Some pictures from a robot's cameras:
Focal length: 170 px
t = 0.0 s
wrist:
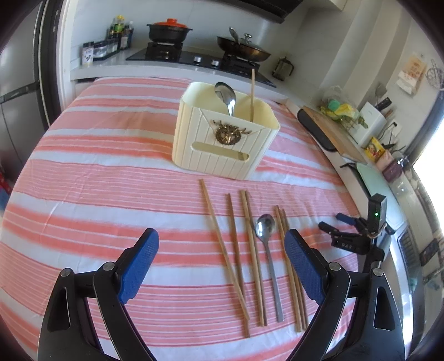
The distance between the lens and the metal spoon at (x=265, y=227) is 25.7 centimetres.
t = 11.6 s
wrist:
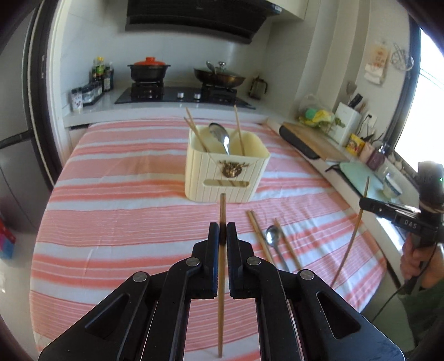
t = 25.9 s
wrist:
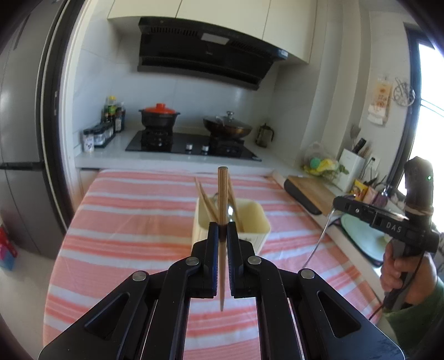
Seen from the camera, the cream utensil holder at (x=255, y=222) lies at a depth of 41.8 centimetres.
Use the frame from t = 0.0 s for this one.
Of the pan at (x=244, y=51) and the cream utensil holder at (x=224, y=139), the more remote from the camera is the pan.
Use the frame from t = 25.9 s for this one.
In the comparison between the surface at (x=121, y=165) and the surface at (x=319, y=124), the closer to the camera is the surface at (x=121, y=165).
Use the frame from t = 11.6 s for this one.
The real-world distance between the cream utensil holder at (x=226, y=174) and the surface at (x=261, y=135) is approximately 48.3 centimetres.
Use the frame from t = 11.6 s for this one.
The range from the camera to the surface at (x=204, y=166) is 30.8 centimetres.
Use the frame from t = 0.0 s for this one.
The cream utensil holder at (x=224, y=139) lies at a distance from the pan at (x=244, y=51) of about 72.8 centimetres.
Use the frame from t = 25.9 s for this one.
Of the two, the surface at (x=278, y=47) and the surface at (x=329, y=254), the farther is the surface at (x=278, y=47).
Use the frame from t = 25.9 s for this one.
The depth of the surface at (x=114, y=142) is 80.0 centimetres.
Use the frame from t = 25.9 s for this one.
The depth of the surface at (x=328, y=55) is 70.5 centimetres.
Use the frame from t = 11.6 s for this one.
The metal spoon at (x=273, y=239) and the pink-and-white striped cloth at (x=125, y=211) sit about 30.0 centimetres from each other.
